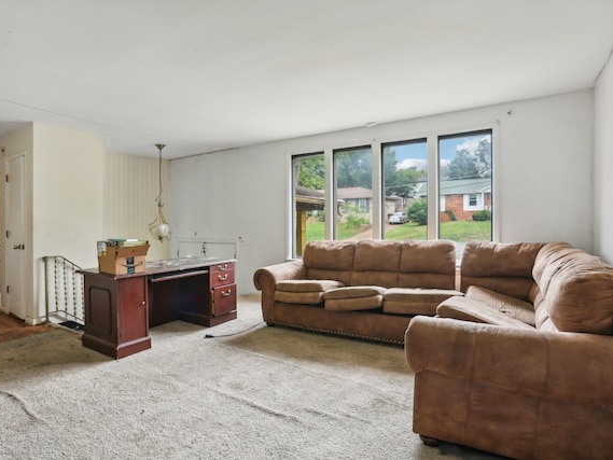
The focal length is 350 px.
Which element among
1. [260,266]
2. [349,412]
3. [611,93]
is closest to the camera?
[349,412]

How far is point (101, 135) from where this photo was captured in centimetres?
471

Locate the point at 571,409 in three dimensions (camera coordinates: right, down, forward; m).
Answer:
(1.14, 0.77, 1.51)

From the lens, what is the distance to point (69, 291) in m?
4.45

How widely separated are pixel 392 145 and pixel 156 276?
325cm

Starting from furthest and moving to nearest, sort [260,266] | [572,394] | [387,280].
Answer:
[260,266] → [387,280] → [572,394]

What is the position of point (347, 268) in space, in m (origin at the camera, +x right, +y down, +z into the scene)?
(0.49, 0.46, 4.15)

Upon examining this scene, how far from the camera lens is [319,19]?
214 centimetres

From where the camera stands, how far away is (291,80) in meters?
3.05

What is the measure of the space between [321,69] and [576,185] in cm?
279

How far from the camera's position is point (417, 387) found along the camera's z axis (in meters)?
1.77

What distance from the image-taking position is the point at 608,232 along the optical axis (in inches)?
114

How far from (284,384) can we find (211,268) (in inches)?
68.3

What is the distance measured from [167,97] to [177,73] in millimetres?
630

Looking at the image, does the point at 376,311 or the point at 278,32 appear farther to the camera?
the point at 376,311

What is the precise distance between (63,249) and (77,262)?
9.9 inches

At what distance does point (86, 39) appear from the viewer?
228cm

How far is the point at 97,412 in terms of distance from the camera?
2080 mm

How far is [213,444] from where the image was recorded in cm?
178

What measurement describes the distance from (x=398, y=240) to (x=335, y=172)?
4.77 ft

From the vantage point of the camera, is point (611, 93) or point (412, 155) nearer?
point (611, 93)

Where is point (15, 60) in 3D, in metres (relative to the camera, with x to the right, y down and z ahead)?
(-2.17, -1.26, 2.55)

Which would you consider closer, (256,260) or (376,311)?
(376,311)
